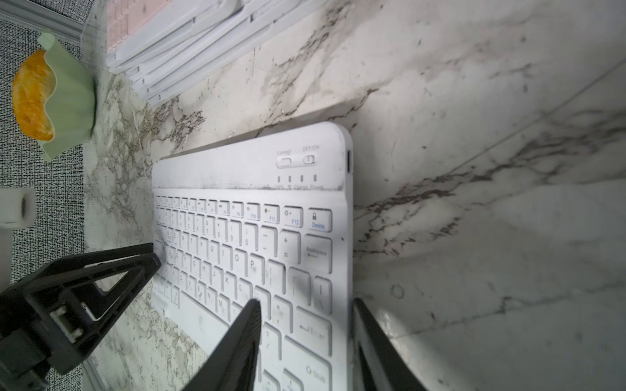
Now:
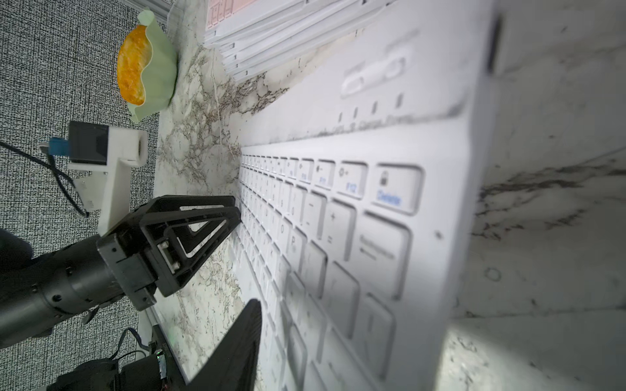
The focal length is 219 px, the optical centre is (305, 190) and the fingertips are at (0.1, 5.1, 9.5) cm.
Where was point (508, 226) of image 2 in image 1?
[403, 240]
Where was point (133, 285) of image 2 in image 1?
[13, 371]
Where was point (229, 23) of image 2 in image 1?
[127, 45]
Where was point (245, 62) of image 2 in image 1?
[155, 86]
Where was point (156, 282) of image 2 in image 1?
[49, 360]
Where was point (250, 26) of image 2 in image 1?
[149, 48]
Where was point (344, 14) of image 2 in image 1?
[237, 32]
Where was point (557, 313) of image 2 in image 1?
[452, 325]
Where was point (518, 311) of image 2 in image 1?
[422, 327]
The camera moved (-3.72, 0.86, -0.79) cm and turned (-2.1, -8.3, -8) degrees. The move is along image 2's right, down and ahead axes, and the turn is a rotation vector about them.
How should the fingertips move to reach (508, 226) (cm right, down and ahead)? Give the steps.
In image 1: (403, 240)
Lens distortion: small
Corrected for the turn = (403, 240) rotated by (2.1, 8.3, 8) degrees = (435, 251)
Disparity in x = 435 - 508 = -73 px
Pixels from centre = 435 - 305 = 130 px
Depth = (focal length * move right - pixels from centre * move ahead) / disparity = (219 * (-3.72) - 130 * (-0.79)) / (-73) = (-814.68 - (-102.7)) / (-73) = -711.98 / (-73) = 9.8 cm
Right of the camera = (x - centre x) * depth / focal length = (508 - 305) * 9.8 / 219 = 9.1 cm
Down from the camera = (y - centre y) * depth / focal length = (226 - 190) * 9.8 / 219 = 1.6 cm
Offset = (right, down, depth) - fingertips = (9.1, 1.6, 9.8) - (0.1, 5.1, 9.5) = (9.0, -3.5, 0.3) cm
Between the fingers? no
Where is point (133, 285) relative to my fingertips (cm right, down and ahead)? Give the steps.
In image 1: (13, 371)
Lens distortion: small
Corrected for the turn = (13, 371) rotated by (2.1, 8.3, 8) degrees = (76, 299)
Disparity in x = 76 - 133 = -57 px
Pixels from centre = 76 - 305 = -229 px
Depth = (focal length * move right - pixels from centre * move ahead) / disparity = (219 * (-3.72) - (-229) * (-0.79)) / (-57) = (-814.68 - 180.91) / (-57) = -995.59 / (-57) = 17.5 cm
Right of the camera ~ -13.7 cm
Down from the camera ~ 7.2 cm
Offset = (right, down, depth) - fingertips = (-13.7, 7.2, 17.5) - (0.1, 5.1, 9.5) = (-13.8, 2.1, 8.0) cm
Between the fingers? no
